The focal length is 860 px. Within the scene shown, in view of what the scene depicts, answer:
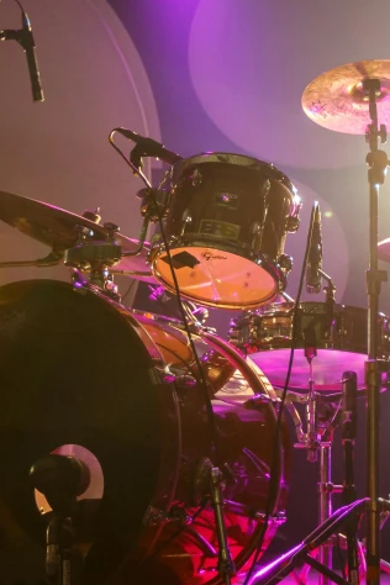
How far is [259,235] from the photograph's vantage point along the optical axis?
310 centimetres

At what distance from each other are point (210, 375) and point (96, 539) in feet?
2.29

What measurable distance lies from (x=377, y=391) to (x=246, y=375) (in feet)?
1.57

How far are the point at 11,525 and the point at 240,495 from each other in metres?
0.77

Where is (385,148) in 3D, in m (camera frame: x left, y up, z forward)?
(-1.21, 0.91, 5.46)

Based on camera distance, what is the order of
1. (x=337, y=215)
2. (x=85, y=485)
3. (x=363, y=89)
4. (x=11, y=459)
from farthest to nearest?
(x=337, y=215) > (x=363, y=89) > (x=11, y=459) > (x=85, y=485)

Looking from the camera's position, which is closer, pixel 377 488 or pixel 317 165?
pixel 377 488

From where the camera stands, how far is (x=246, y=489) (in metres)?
3.06

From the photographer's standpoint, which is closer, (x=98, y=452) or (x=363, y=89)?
(x=98, y=452)

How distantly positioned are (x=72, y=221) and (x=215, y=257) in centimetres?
63

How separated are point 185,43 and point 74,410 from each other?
336cm

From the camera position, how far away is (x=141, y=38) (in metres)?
5.58

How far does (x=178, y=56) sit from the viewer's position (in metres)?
5.56

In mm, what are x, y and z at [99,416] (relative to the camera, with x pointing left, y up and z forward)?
(313, -403, 2840)

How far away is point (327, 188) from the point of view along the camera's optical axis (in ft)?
17.7

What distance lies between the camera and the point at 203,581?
295 cm

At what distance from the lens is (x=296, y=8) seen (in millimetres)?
5560

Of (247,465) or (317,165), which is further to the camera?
(317,165)

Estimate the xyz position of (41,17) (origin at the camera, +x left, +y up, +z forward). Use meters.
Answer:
(1.02, 1.82, 5.57)

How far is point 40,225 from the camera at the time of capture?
283 cm

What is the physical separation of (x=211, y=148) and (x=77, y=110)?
35.9 inches

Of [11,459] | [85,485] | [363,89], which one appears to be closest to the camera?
[85,485]

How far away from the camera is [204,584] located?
2.96 m
